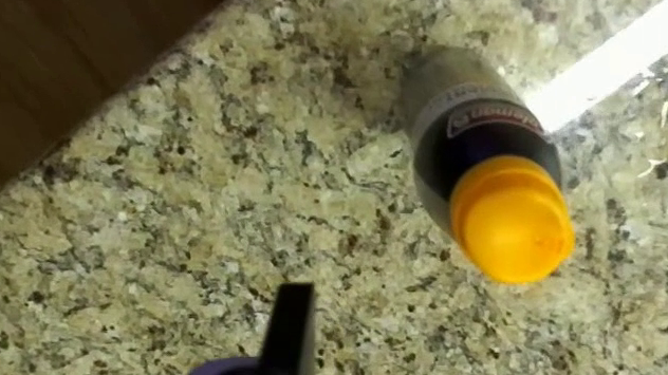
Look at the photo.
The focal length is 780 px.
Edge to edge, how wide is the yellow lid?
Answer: 0.032 m
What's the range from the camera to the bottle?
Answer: 0.238 m
